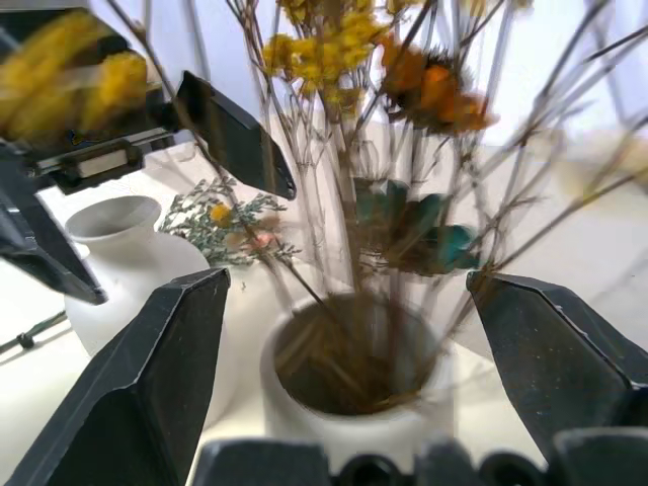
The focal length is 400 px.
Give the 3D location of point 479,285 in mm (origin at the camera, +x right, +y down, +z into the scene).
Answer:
(40, 11, 99)

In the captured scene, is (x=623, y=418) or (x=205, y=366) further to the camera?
(x=205, y=366)

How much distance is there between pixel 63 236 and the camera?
0.10 metres

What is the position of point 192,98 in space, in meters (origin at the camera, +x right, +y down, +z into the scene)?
(-0.051, -0.057, 0.159)

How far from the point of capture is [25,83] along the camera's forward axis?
0.12 m

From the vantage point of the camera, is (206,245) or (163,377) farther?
(206,245)

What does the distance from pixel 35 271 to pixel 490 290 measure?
0.12 m

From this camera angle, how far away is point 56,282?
104 millimetres

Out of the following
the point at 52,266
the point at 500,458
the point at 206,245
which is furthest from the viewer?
the point at 206,245

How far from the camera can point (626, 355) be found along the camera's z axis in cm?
6.3

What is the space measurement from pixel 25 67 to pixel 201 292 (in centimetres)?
10.3

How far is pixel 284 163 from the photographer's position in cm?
15.2

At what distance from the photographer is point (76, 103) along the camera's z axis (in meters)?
0.13

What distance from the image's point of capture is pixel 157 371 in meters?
0.06

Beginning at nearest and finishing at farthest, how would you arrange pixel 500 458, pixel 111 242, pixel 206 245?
pixel 500 458
pixel 111 242
pixel 206 245

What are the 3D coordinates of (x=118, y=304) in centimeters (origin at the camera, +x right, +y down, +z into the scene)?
(-10.3, 3.2, 20.2)

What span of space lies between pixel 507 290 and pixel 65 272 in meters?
0.11

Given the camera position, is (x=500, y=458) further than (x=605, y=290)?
No

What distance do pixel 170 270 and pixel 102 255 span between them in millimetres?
34

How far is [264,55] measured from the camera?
11.5cm

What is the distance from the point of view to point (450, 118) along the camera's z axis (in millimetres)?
105

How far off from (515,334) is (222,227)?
38.4cm

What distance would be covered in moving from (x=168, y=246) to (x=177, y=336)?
159mm
